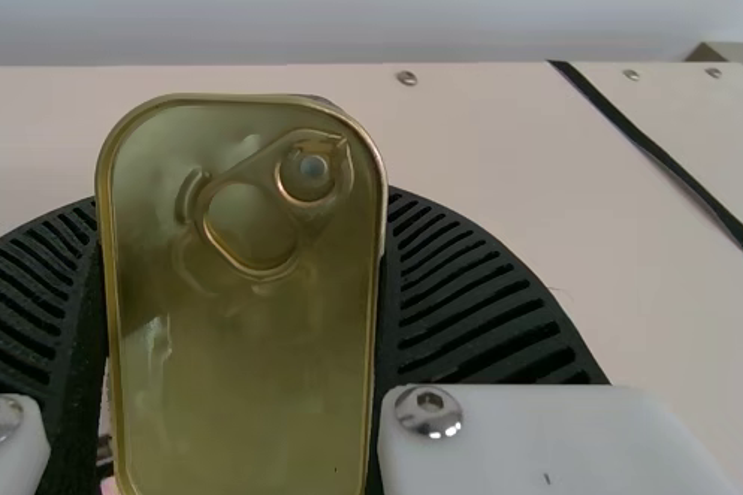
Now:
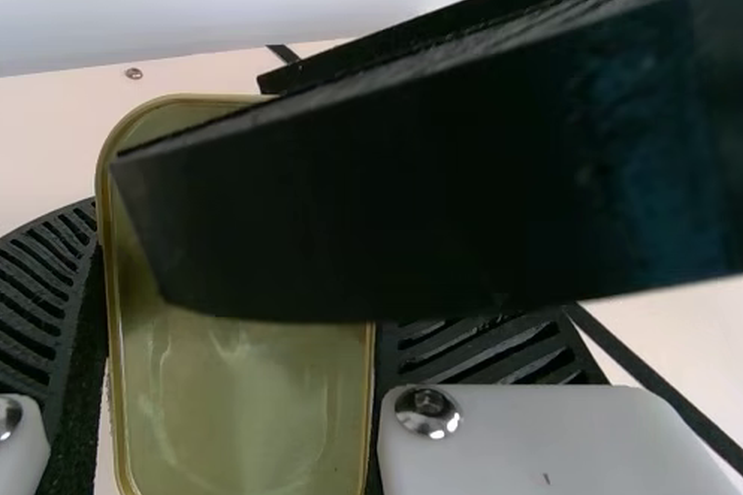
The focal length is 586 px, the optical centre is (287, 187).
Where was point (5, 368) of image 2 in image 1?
on the gripper
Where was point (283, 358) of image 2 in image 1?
moved
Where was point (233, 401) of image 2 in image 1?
moved
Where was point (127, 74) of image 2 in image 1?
[399, 77]
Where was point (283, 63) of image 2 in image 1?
[572, 86]
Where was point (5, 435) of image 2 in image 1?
on the gripper
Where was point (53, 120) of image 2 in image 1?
hidden
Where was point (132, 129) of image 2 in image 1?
on the gripper
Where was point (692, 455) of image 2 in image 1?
on the gripper
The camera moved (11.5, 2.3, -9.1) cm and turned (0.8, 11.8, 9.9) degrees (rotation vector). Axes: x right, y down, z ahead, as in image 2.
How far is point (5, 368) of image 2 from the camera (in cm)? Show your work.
Same point in image 1: it moves with the camera, so can't triangulate
Depth ~ 8.3 cm
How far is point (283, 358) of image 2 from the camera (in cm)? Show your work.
Same point in image 1: it moved, so can't triangulate
Depth ~ 11.1 cm
